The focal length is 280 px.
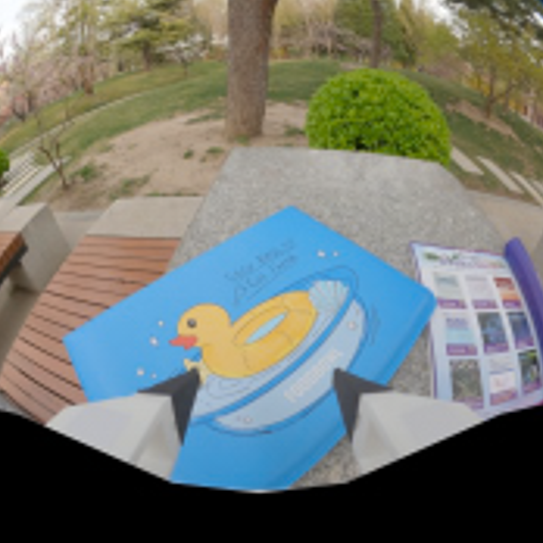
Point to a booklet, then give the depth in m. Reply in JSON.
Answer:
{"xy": [479, 326], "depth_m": 0.248}

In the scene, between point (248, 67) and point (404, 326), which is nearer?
point (404, 326)

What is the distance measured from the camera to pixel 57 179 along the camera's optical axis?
251.4 cm

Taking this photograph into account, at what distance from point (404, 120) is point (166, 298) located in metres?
1.472

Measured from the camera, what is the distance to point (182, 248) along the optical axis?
14.44 inches

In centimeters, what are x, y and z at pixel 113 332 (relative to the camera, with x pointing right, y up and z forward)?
(-15.3, -6.3, 23.1)

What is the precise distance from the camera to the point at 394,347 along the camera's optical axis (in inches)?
8.99

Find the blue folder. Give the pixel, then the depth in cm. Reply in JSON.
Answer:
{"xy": [260, 341], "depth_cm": 23.0}

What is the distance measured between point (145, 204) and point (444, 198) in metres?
1.177

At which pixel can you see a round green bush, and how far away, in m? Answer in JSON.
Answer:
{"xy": [379, 117], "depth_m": 1.198}

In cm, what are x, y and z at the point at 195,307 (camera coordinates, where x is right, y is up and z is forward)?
(-7.3, -3.6, 25.5)

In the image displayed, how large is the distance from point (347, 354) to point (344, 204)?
296mm

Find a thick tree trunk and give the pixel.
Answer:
[254, 14]

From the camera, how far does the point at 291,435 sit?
176 millimetres

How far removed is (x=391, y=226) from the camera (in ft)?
1.306

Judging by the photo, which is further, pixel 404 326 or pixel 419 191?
pixel 419 191

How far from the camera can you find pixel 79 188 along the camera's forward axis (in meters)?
2.219

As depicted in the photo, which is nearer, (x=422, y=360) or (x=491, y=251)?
(x=422, y=360)

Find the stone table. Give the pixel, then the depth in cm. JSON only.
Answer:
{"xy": [338, 195], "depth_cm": 47.1}

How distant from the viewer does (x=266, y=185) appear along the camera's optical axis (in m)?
0.499

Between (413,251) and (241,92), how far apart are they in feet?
8.013

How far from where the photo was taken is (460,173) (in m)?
2.305
